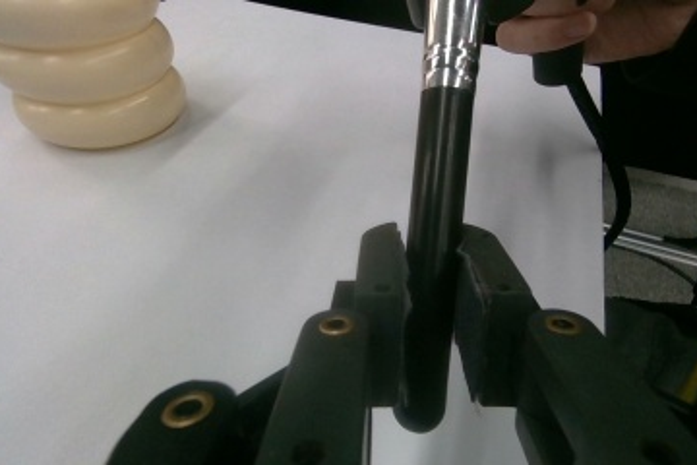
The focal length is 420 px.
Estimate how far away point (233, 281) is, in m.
0.208
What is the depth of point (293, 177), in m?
0.272
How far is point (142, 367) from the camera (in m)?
0.173
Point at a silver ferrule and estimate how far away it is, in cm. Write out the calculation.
Pixel: (455, 72)
Edges: (424, 43), (478, 45)
Size in the image = √((478 - 424)² + (45 - 43)²) = 54 px
Real size ≈ 1.2 cm
Depth = focal length × real size / size in the image = 420 × 1.2 / 54 = 9.3 cm
